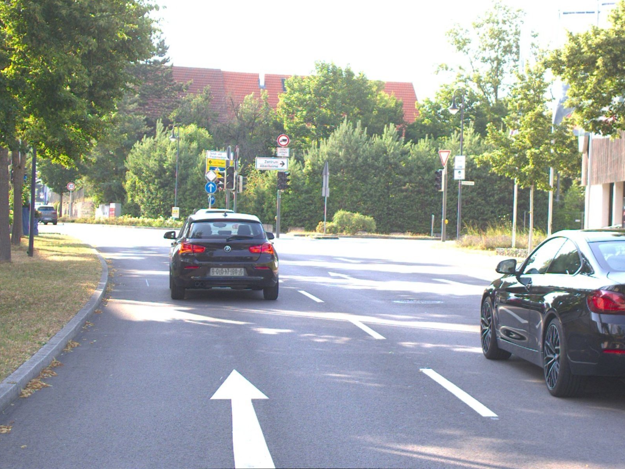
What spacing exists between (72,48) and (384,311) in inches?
240

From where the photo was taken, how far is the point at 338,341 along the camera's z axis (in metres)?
15.6

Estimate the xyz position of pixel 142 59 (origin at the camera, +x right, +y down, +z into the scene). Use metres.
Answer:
(-3.71, -3.79, 29.22)

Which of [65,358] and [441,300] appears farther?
[441,300]

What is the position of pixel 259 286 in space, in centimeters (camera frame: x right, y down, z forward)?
(-84, 82, 2132)

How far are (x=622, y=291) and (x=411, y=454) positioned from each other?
2.39 metres

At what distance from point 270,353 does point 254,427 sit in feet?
15.8

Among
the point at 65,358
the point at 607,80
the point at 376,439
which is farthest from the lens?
the point at 607,80

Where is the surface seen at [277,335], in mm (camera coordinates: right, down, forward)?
(-428, 1214, 16137)

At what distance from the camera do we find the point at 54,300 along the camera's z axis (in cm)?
1939

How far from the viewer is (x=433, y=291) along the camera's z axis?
25378mm

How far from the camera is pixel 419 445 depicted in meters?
8.75

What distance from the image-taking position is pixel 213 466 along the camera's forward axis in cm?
802

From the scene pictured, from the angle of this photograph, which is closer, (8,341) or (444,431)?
(444,431)

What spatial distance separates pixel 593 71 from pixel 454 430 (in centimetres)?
1605

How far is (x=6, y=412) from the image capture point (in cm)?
954

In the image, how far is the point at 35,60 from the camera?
21.7 meters

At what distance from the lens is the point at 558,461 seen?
826cm

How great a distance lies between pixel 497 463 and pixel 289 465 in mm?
1279

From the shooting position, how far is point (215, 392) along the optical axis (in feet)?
36.1

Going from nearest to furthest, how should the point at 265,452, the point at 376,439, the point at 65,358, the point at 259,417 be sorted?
the point at 265,452, the point at 376,439, the point at 259,417, the point at 65,358

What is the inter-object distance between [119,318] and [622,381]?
31.9ft

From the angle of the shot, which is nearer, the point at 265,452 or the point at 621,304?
the point at 265,452
